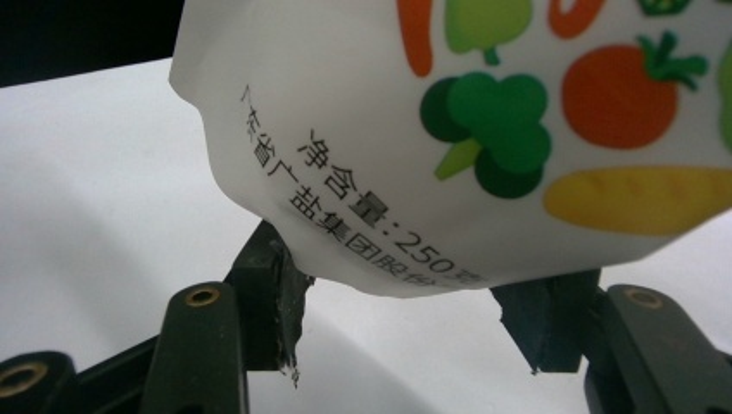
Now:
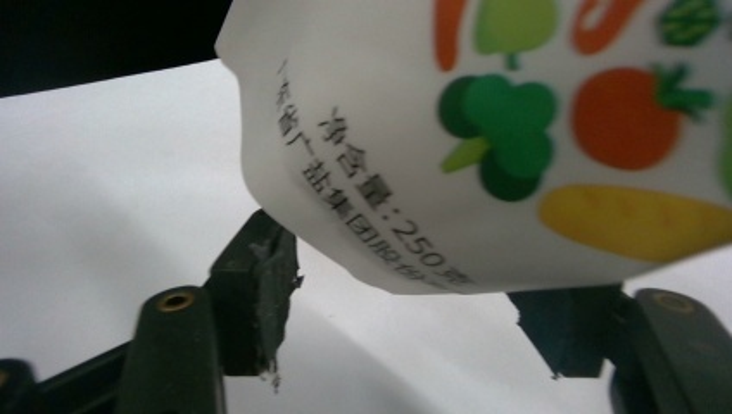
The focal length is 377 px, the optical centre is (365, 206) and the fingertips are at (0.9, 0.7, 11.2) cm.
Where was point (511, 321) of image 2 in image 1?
[494, 319]
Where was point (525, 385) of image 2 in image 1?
[507, 381]
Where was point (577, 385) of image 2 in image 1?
[554, 381]
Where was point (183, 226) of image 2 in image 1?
[162, 233]
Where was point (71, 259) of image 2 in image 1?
[42, 269]
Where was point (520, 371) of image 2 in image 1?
[501, 368]
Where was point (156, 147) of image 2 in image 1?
[135, 146]
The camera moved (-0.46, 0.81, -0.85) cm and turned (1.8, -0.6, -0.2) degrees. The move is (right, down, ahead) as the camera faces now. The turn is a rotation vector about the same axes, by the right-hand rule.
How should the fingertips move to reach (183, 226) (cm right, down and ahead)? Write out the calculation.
Match in image 1: (162, 233)
Lens distortion: small
Without the rotation = (162, 233) rotated by (-1.8, 0.6, 0.2) degrees = (166, 244)
Disparity in y = 244 - 226 = 18 px
Pixels from centre = 244 - 206 = 38 px
Depth = (focal length * move down - pixels from centre * move ahead) / disparity = (377 * 0.81 - 38 * (-0.85)) / 18 = (305.37 - (-32.3)) / 18 = 337.67 / 18 = 18.8 cm
Right of the camera = (x - centre x) * depth / focal length = (183 - 365) * 18.8 / 377 = -9.1 cm
Down from the camera = (y - centre y) * depth / focal length = (226 - 206) * 18.8 / 377 = 1.0 cm
Offset = (right, down, depth) - fingertips = (-9.1, 1.0, 18.8) - (0.9, 0.7, 11.2) = (-10.0, 0.3, 7.6) cm
Between the fingers? no
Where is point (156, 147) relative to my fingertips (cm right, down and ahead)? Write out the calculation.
Match in image 1: (135, 146)
Lens distortion: small
Without the rotation = (135, 146) rotated by (-1.8, 0.6, 0.2) degrees = (142, 158)
Disparity in x = 142 - 156 = -14 px
Pixels from centre = 142 - 365 = -223 px
Depth = (focal length * move right - pixels from centre * move ahead) / disparity = (377 * (-0.46) - (-223) * (-0.85)) / (-14) = (-173.42 - 189.55) / (-14) = -362.97 / (-14) = 25.9 cm
Right of the camera = (x - centre x) * depth / focal length = (156 - 365) * 25.9 / 377 = -14.4 cm
Down from the camera = (y - centre y) * depth / focal length = (147 - 206) * 25.9 / 377 = -4.1 cm
Offset = (right, down, depth) - fingertips = (-14.4, -4.1, 25.9) - (0.9, 0.7, 11.2) = (-15.3, -4.8, 14.7) cm
Between the fingers? no
